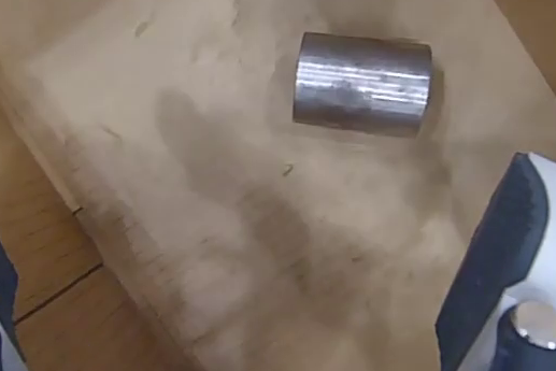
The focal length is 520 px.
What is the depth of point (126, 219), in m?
0.258
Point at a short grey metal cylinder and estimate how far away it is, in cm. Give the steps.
Position in the image: (362, 91)
Opposite edges: (363, 133), (371, 38)
Size in the image = √((371 − 363)² + (133 − 38)²) = 95 px
Real size ≈ 3.8 cm
Distance from the camera = focal length × real size / size in the image = 520 × 3.8 / 95 = 20.8 cm
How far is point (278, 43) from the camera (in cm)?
23.6
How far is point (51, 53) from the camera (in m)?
0.253
